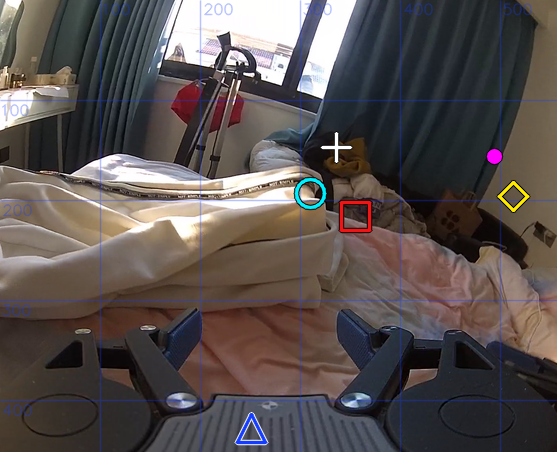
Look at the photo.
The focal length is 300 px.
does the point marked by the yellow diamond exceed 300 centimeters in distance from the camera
No
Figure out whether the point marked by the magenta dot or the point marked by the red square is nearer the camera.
The point marked by the red square
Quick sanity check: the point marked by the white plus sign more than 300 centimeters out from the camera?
No
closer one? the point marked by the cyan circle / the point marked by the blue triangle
The point marked by the blue triangle
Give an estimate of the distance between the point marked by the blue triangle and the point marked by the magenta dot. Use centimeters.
232 centimeters
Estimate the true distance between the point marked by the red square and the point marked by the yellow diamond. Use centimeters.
127 centimeters
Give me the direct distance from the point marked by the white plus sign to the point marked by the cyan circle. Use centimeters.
99 centimeters
